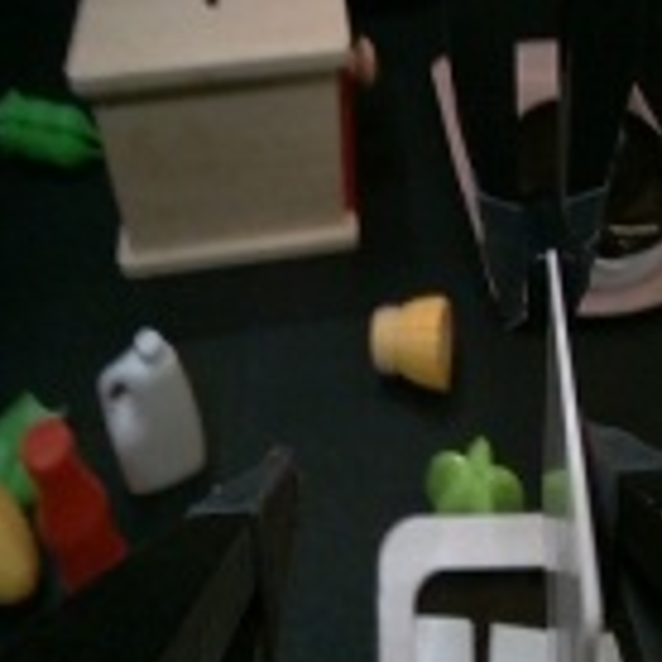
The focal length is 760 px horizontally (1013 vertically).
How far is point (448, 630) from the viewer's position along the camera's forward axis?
246 mm

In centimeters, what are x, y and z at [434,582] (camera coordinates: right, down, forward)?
(4.1, 7.5, 29.3)

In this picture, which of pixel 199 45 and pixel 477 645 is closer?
pixel 477 645

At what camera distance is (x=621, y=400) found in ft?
1.159

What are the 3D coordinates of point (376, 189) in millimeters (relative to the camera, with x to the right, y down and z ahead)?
(28, -64, 453)

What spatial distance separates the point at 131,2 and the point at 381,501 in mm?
235

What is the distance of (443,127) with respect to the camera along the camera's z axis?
1.571 ft

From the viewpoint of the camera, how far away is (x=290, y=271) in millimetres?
422

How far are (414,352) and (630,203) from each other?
0.411 feet

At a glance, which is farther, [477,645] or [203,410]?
[203,410]

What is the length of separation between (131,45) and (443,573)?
0.243 m

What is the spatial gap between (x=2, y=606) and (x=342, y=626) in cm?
14.4

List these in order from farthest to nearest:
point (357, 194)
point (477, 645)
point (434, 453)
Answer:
1. point (357, 194)
2. point (434, 453)
3. point (477, 645)

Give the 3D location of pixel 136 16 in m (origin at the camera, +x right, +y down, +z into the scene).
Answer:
(-0.098, -0.120, 0.398)

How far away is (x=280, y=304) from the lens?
41.0 centimetres

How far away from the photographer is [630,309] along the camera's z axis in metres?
0.373

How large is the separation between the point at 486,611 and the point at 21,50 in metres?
0.456

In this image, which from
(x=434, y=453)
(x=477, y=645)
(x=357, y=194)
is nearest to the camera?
(x=477, y=645)

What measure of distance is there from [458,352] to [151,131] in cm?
17.5

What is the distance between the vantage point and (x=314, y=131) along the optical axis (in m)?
0.394

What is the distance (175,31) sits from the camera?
1.268ft

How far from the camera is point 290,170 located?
405 mm

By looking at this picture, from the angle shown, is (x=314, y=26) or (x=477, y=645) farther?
(x=314, y=26)
